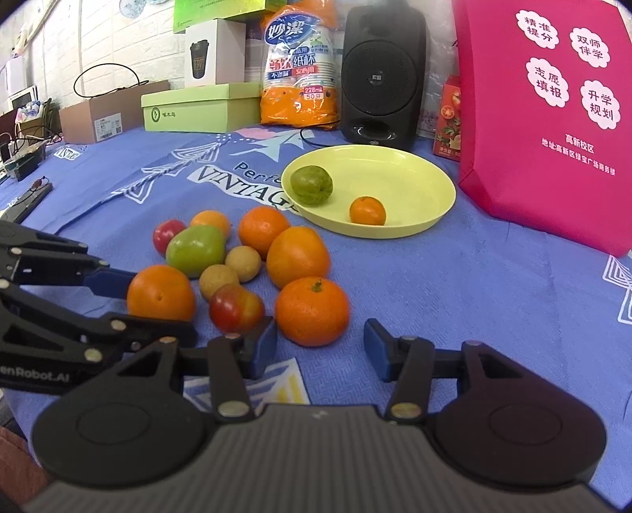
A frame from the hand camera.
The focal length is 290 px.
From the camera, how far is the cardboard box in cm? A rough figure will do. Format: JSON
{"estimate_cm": 50}
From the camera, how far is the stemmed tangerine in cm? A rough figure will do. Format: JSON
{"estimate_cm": 15}
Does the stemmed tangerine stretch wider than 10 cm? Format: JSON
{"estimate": false}
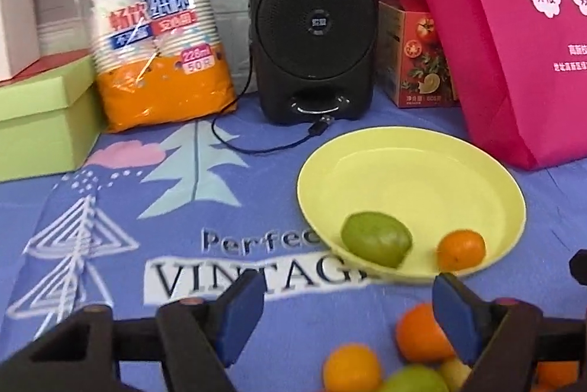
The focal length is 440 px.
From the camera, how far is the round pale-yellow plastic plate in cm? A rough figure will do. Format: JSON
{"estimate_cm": 41}
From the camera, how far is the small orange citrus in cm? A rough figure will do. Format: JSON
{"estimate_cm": 29}
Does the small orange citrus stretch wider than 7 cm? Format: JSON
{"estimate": false}
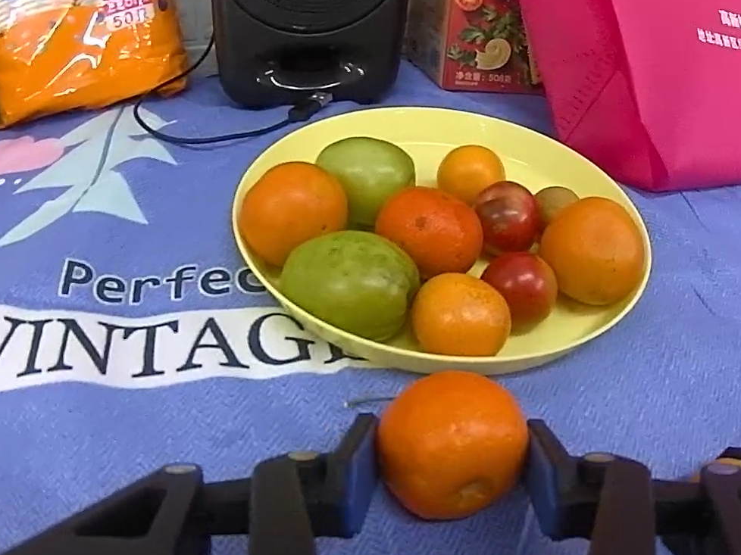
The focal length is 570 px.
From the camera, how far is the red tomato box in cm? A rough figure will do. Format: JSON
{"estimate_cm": 35}
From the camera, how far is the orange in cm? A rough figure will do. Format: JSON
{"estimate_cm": 13}
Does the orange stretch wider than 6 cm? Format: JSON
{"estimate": false}
